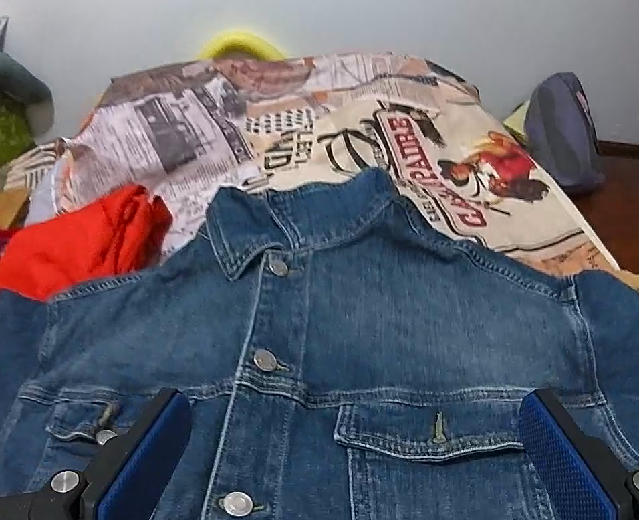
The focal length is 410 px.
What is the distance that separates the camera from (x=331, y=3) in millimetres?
1220

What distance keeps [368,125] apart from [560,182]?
1011mm

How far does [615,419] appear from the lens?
0.704 feet

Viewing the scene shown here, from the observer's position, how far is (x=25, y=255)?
43.3cm

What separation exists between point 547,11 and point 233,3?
112.9cm

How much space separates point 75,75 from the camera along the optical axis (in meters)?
1.34

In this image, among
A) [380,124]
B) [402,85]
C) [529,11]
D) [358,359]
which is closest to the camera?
[358,359]

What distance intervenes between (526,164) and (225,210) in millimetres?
433

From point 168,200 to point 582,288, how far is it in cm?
52.1

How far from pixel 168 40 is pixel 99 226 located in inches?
47.25

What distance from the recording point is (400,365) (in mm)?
278

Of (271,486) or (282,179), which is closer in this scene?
(271,486)

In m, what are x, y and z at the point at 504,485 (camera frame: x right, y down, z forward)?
(0.105, 0.130, 0.194)

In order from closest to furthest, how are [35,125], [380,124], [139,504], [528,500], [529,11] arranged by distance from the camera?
[139,504]
[528,500]
[380,124]
[529,11]
[35,125]

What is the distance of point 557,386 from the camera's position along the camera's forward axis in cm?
24.9

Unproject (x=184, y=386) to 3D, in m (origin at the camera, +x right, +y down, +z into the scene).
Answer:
(-0.093, 0.085, 0.263)

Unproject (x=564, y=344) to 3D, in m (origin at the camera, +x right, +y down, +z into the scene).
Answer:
(0.185, 0.062, 0.268)

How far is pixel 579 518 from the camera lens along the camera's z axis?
0.06 m

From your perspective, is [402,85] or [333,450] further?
[402,85]

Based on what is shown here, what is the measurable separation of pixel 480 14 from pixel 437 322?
4.512ft

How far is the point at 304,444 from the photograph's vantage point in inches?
9.07

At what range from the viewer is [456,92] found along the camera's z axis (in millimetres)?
671

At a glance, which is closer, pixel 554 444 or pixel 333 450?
pixel 554 444
